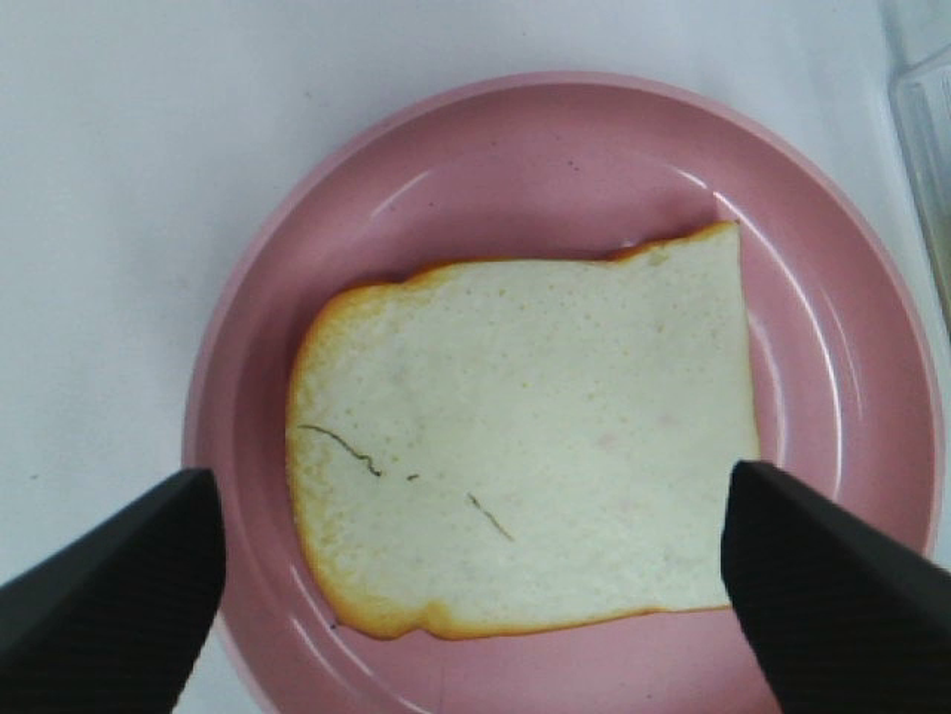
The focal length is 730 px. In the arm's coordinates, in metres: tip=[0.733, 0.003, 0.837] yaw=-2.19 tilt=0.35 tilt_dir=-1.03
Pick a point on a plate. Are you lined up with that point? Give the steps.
Plate: pixel (559, 164)
Where the gripper would land: (426, 433)
Gap right in the image ≈ 0.040 m
Gap up in the image ≈ 0.075 m
Image right, in the arm's axes = (cos(yaw), sin(yaw)) = (cos(-2.19), sin(-2.19)) = (-0.580, -0.814)
Image up, in the arm's axes = (-sin(yaw), cos(yaw)) = (0.814, -0.580)
Move = gap right × image right + gap up × image up = 0.040 × (-0.580, -0.814) + 0.075 × (0.814, -0.580) = (0.038, -0.076) m
Target = tip + move = (0.733, 0.003) + (0.038, -0.076) = (0.771, -0.073) m
Distance to move = √(0.038² + (-0.076)²) = 0.085 m
Lined up (within 0.02 m)? 0.085 ≥ 0.02, so no
